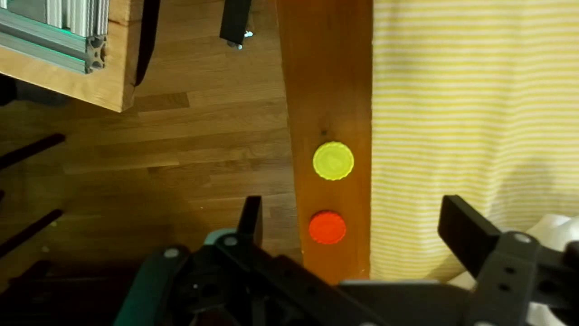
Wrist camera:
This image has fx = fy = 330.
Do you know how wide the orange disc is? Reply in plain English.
The width of the orange disc is 1.3 inches.
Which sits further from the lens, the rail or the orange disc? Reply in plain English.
Of the orange disc and the rail, the more distant from the viewpoint is the orange disc.
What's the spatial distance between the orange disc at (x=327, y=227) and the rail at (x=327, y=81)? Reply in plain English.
The orange disc and the rail sit about 5.0 inches from each other.
